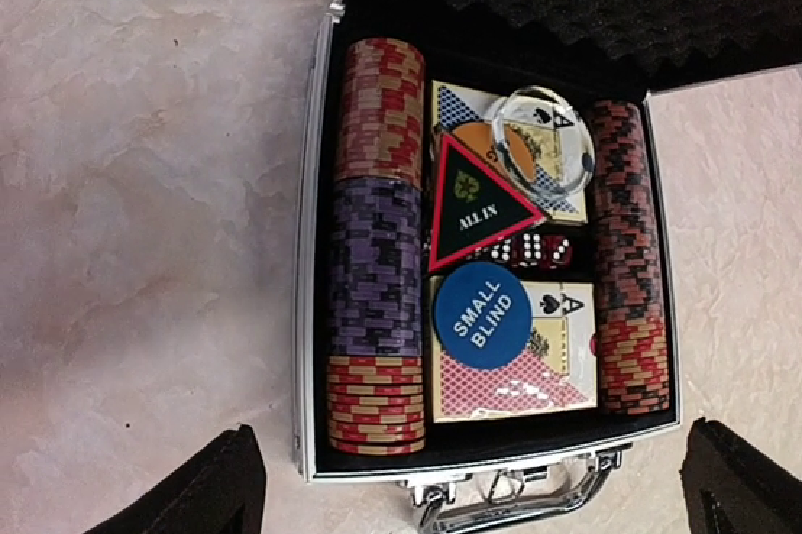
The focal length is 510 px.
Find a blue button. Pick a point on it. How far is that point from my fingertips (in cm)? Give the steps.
Where the fingertips would meet: pixel (471, 461), depth ≈ 9.4 cm
Blue button: pixel (484, 304), depth ≈ 22.3 cm
Ahead = object depth − fingertip depth = 22.3 − 9.4 = 12.9 cm
Right of the fingertips ≈ 0.7 cm
Down from the fingertips ≈ -0.8 cm
Distance = √(ahead² + right² + down²) = √(12.9² + 0.7² + (-0.8)²) = 12.9 cm
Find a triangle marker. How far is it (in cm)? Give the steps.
Position in the image: (481, 207)
Opposite edges: (440, 140), (487, 244)
Size in the image = √((487 − 440)² + (244 − 140)²) = 114 px
Real size ≈ 5.0 cm
Depth = focal length × real size / size in the image = 510 × 5.0 / 114 = 22.4 cm
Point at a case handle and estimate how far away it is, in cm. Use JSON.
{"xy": [500, 511], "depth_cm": 22.1}
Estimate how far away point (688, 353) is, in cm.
31.5
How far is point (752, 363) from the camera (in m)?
0.35
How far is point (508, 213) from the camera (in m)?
0.23
